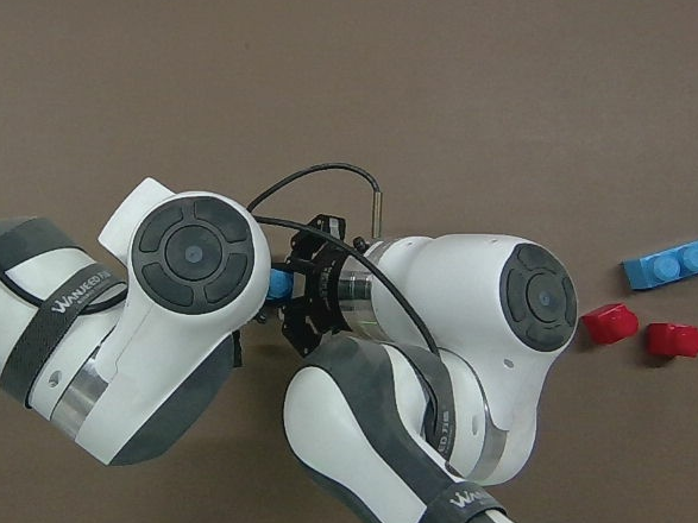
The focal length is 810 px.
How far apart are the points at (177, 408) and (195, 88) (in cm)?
47.3
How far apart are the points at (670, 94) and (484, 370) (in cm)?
50.8
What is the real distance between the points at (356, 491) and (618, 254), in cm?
50.2
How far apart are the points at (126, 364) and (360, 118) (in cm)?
49.1
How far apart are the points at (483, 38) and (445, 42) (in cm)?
4.2
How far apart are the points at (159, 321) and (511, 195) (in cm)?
53.3
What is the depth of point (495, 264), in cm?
52.1
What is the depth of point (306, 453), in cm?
52.2
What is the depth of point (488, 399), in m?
0.537
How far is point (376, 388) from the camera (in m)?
0.499
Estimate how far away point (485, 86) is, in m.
0.877
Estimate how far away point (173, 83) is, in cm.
87.8
